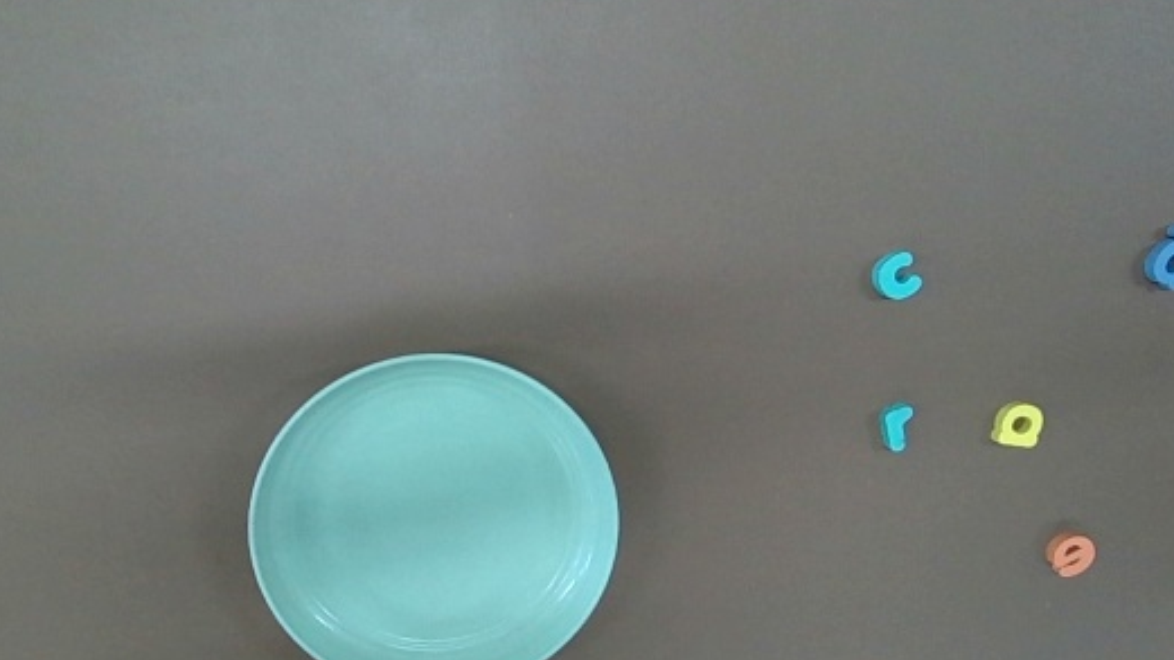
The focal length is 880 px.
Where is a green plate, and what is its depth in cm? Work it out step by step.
Position in the image: (438, 521)
Edge pixels: (248, 524), (618, 524)
Size in the image = 618 - 248 = 370 px
Actual size: about 19.6 cm
Depth = focal length * actual size / size in the image = 880 * 19.6 / 370 = 46.6 cm
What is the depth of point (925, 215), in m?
0.464
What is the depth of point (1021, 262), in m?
0.475
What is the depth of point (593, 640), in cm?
51.6
